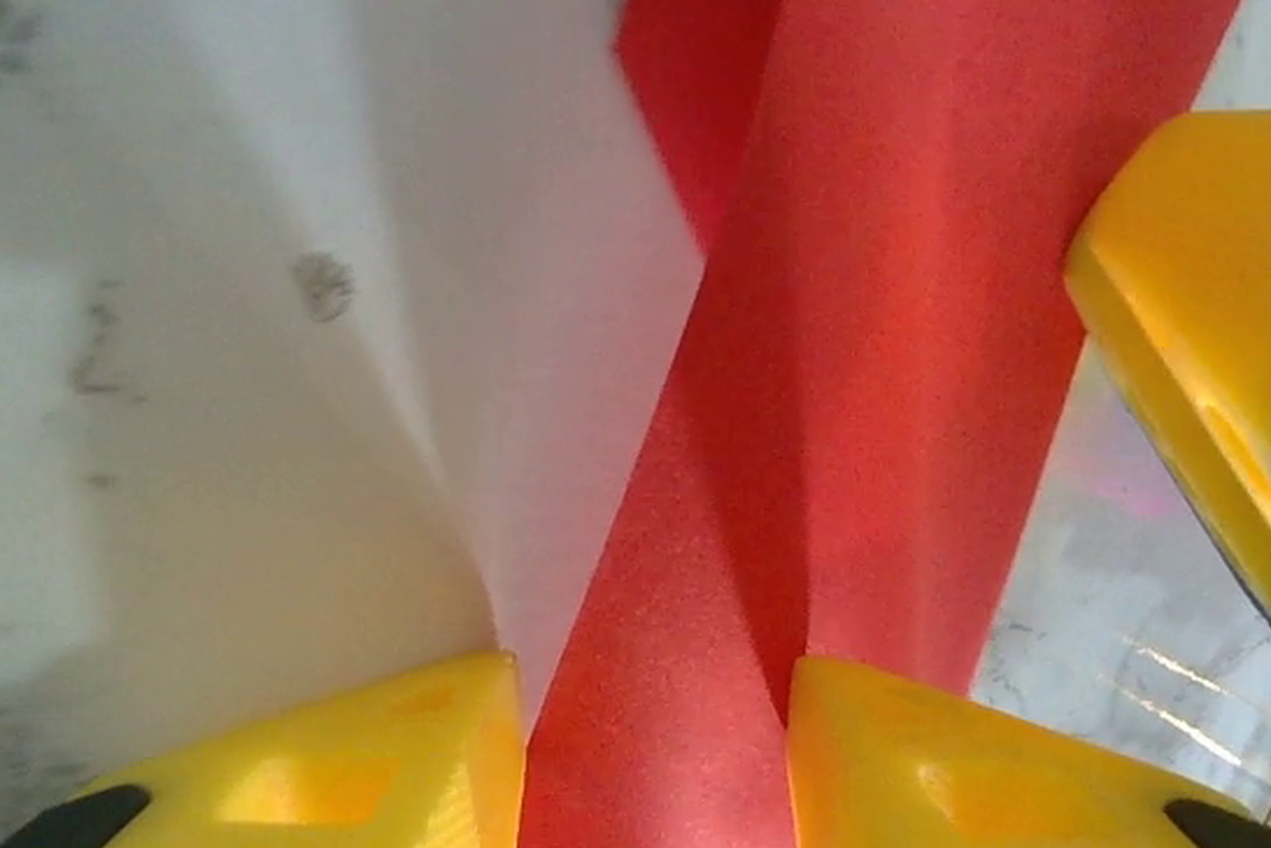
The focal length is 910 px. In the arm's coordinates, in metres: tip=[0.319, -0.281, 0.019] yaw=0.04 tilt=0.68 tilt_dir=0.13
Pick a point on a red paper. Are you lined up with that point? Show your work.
Red paper: pixel (990, 26)
Where the gripper would land if lowered vertically: (621, 668)
Error right in the picture: about 0.050 m
Error up in the picture: about 0.063 m
Picture right, in the arm's axes = (cos(yaw), sin(yaw)) = (cos(0.04), sin(0.04)) = (0.999, 0.040)
Picture up, in the arm's axes = (-sin(yaw), cos(yaw)) = (-0.040, 0.999)
Move = error right * picture right + error up * picture up = 0.050 * (0.999, 0.040) + 0.063 * (-0.040, 0.999) = (0.047, 0.065) m
Goal = tip + move = (0.319, -0.281) + (0.047, 0.065) = (0.366, -0.216) m
Distance to move = sqrt(0.047^2 + 0.065^2) = 0.080 m
Lined up (within 0.02 m)? 0.080 >= 0.02, so no
